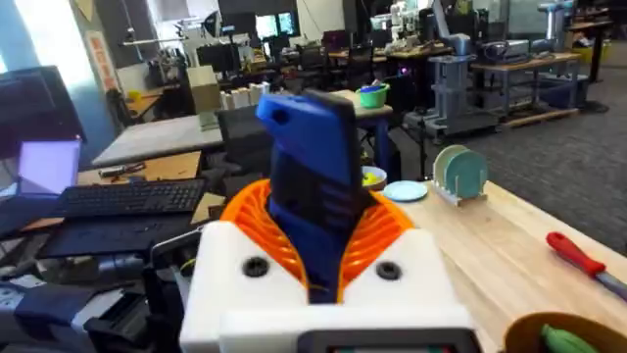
Input: What's the camera depth reading for pixel (100,176), in meters? Just the number.
Output: 1.73
Input: Which is at a greater distance from the camera, pixel (494,99) or pixel (107,153)?
Output: pixel (494,99)
Input: Pixel (568,130) or pixel (147,154), farther from camera?
Output: pixel (568,130)
Input: Between pixel (100,176) and pixel (301,72), how far is it, in meters? Just the number.
Output: 4.18
Input: What is the distance between the camera and pixel (462,73), in meters? Just the number.
Output: 3.76
Input: Depth reading at pixel (301,72), in meters? Just the number.
Output: 5.53
